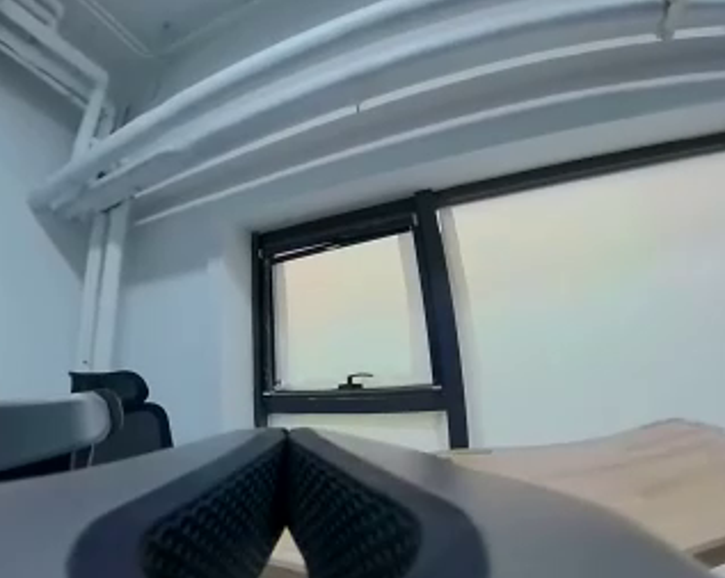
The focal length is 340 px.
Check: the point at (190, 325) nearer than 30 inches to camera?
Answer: No
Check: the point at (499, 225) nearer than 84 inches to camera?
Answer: Yes
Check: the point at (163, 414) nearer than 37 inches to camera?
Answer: No
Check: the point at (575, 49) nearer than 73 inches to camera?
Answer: Yes
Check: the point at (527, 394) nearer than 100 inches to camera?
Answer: Yes
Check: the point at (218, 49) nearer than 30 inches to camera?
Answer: No
